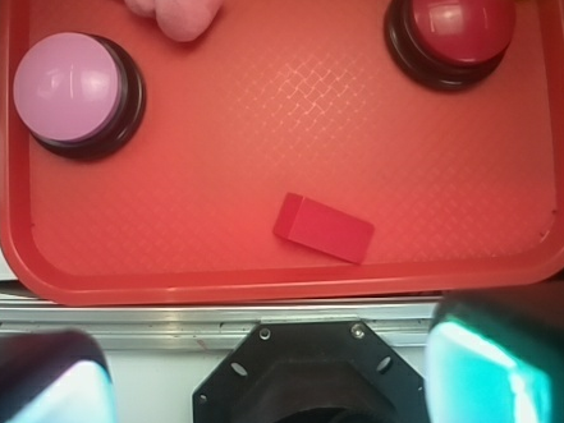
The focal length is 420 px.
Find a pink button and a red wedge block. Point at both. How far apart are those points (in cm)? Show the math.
Pink button: pixel (72, 87), depth ≈ 26.1 cm
Red wedge block: pixel (324, 228), depth ≈ 28.4 cm
Offset in the image plane ≈ 18.4 cm
Depth offset = 28.4 − 26.1 = 2.3 cm
Straight-line distance = √(offset in the image plane² + depth offset²) = √(18.4² + 2.3²) = 18.5 cm
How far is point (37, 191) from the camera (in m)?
0.292
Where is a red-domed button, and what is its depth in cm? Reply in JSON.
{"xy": [455, 17], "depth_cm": 26.8}
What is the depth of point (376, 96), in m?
0.298
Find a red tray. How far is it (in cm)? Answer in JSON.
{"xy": [271, 280], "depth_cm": 28.5}
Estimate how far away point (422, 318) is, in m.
0.284
